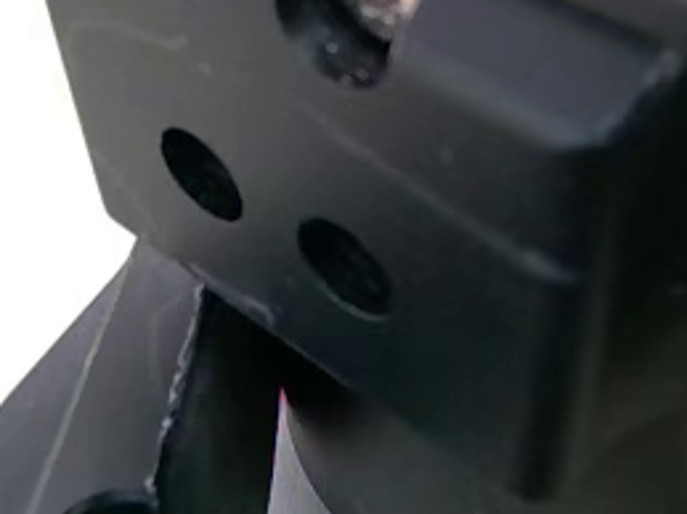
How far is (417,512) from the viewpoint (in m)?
0.077

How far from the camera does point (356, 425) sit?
0.076 m

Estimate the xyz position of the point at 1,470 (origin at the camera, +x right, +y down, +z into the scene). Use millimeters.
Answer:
(-19, 12, 64)

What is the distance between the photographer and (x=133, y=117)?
6.1cm

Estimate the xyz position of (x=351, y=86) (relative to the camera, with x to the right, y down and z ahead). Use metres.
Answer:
(0.000, -0.008, 0.049)

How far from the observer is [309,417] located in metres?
0.081

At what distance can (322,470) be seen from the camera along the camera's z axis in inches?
3.37

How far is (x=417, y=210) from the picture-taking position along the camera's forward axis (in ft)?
0.164

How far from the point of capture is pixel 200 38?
0.054m

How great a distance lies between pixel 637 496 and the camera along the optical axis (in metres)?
0.073

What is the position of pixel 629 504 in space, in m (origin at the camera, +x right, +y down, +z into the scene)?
(0.020, 0.017, 0.073)

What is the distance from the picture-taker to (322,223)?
0.056 meters
